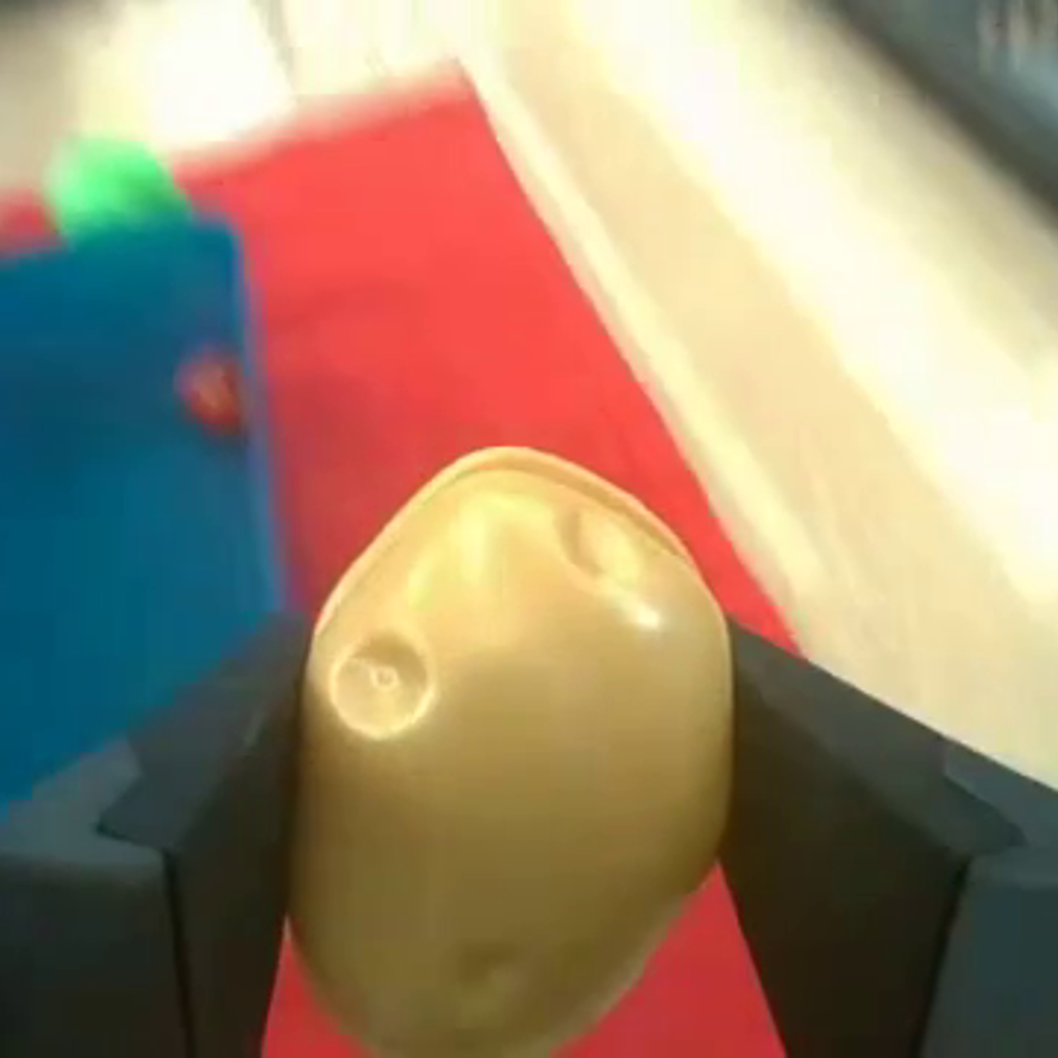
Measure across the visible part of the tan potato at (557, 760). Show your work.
Actual size ≈ 4.0 cm
Endpoints: (301, 740), (732, 775)
Size in the image = sqrt((732 - 301)^2 + (775 - 740)^2) = 432 px
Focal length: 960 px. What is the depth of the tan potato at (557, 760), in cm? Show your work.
Depth = focal length * actual size / size in the image = 960 * 4.0 / 432 = 8.9 cm
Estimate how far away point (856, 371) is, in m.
0.32
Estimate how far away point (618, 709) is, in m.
0.08
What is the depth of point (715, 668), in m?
0.09
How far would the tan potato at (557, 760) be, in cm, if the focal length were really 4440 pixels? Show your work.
Depth = focal length * actual size / size in the image = 4440 * 4.0 / 432 = 41.1 cm
